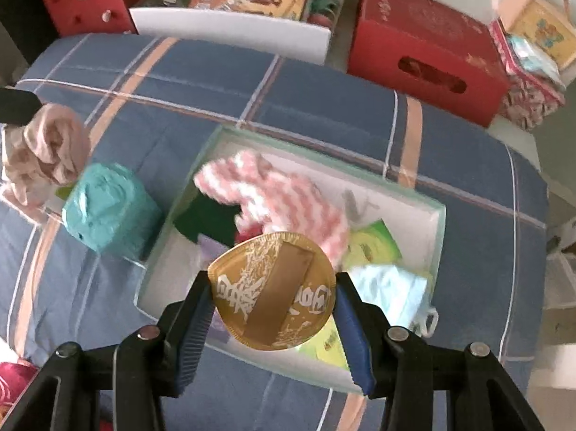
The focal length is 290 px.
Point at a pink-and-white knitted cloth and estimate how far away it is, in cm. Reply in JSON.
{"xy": [278, 200], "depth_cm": 23.9}
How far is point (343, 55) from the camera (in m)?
0.522
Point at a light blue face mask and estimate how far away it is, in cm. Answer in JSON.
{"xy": [396, 290], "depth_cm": 21.8}
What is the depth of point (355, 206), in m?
0.335
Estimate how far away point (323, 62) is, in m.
0.474
